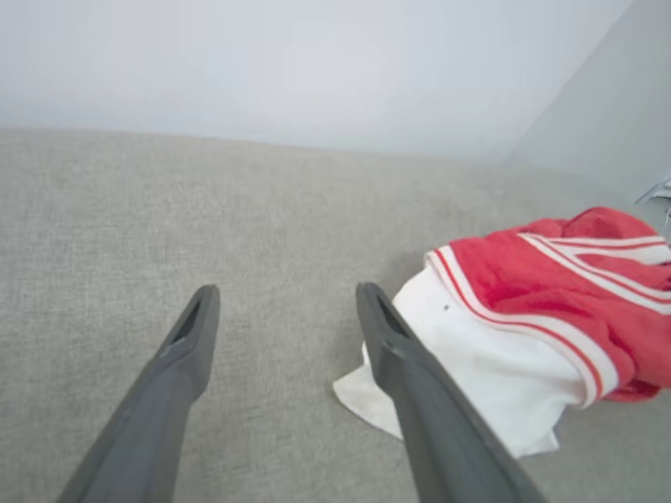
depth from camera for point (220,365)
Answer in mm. 166
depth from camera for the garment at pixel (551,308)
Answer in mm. 206
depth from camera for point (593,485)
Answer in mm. 206
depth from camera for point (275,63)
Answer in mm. 395
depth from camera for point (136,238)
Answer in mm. 196
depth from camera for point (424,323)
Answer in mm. 191
